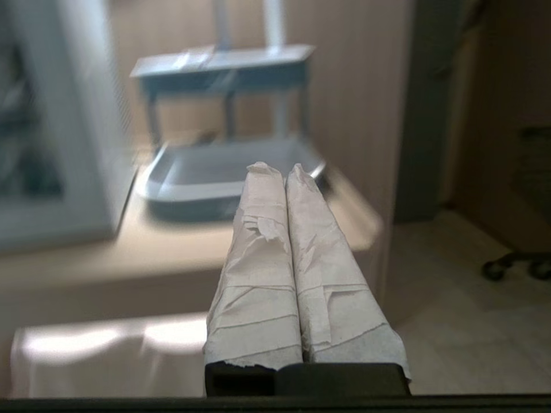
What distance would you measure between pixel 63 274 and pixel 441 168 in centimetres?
242.1

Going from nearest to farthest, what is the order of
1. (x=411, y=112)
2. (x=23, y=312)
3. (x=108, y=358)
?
(x=23, y=312) < (x=108, y=358) < (x=411, y=112)

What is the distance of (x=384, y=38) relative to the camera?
1.137m

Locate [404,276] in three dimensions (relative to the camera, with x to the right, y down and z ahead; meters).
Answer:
(0.676, 0.368, 2.008)

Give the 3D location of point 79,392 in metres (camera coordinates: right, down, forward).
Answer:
(-0.397, 0.377, 0.722)

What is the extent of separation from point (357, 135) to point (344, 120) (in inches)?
2.74

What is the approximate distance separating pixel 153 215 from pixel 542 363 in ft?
5.427

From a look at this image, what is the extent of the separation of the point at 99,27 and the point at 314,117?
27.38 inches

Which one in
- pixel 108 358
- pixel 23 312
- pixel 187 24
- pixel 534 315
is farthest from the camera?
pixel 534 315

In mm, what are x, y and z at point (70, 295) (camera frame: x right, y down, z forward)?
(-295, 128, 513)

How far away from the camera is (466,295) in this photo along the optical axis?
1863mm

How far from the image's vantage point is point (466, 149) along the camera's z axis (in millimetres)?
2517

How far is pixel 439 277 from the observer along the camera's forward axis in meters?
1.992

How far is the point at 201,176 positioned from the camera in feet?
2.919

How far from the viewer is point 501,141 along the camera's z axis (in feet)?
7.303

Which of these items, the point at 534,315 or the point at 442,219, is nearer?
the point at 534,315

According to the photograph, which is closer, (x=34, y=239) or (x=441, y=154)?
(x=34, y=239)

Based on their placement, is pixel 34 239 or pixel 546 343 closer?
pixel 34 239

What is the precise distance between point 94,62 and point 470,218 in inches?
100.37

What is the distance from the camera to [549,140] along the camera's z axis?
165.0 cm

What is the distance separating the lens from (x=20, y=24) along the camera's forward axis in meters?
0.462

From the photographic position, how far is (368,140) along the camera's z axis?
1235 millimetres

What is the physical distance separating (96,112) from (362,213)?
1.464ft
